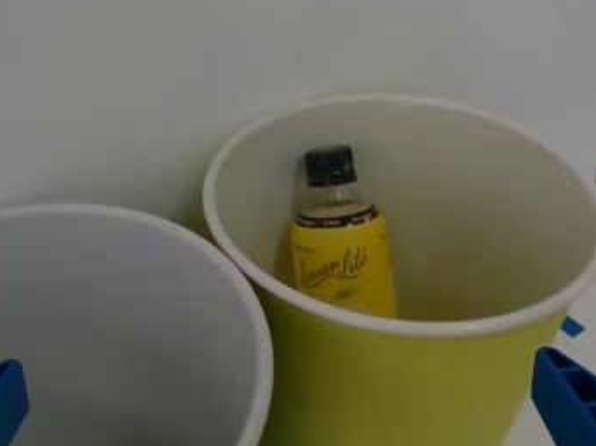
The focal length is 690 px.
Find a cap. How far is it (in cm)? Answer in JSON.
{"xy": [326, 166], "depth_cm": 42.8}
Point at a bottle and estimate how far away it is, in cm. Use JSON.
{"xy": [335, 243], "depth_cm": 42.1}
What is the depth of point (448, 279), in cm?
47.5
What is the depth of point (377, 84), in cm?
47.3
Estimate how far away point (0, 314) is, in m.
0.354
